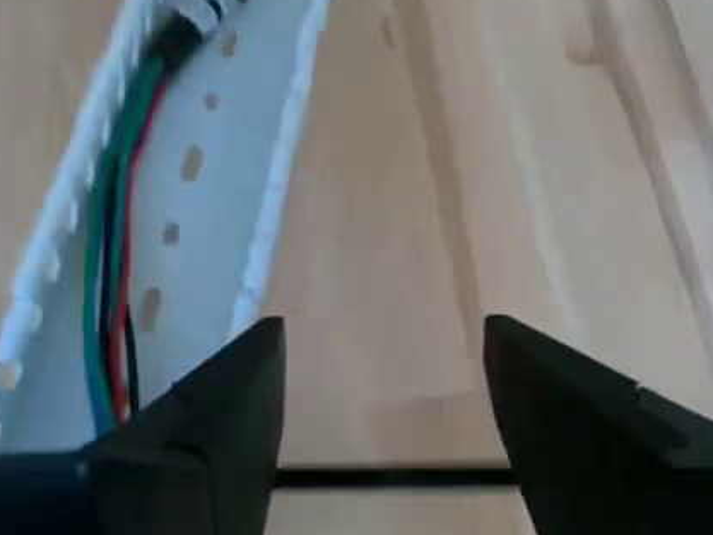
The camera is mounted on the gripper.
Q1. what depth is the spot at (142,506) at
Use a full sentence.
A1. The z-distance from the camera to the spot at (142,506) is 4.5 centimetres.

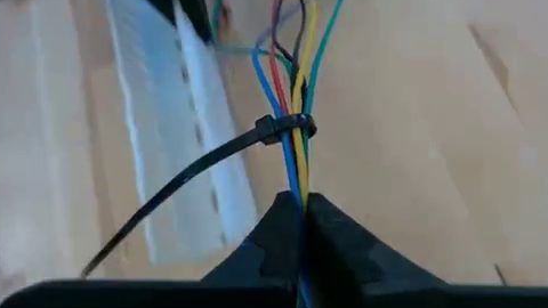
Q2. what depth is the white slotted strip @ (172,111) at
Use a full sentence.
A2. The z-distance from the camera to the white slotted strip @ (172,111) is 27.3 centimetres.

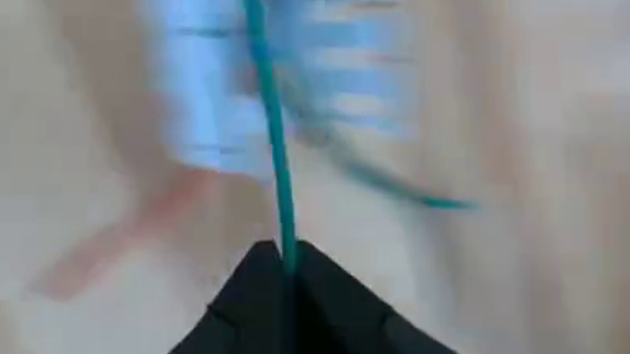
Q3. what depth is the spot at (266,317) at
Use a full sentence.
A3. The z-distance from the camera to the spot at (266,317) is 7.1 centimetres.

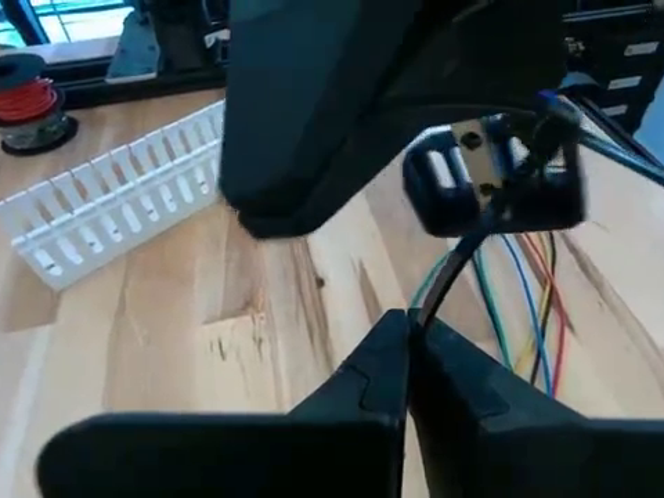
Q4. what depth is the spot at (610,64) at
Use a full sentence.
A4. The z-distance from the camera to the spot at (610,64) is 52.7 centimetres.

